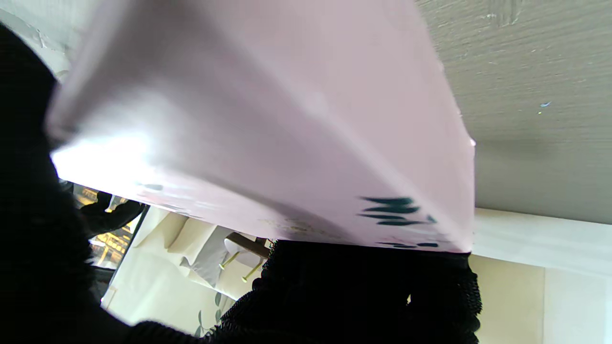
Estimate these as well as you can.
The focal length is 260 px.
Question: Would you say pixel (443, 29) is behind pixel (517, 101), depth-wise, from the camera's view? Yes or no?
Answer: No.

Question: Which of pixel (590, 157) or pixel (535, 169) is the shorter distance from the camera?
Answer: pixel (590, 157)

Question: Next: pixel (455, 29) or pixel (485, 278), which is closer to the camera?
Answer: pixel (455, 29)

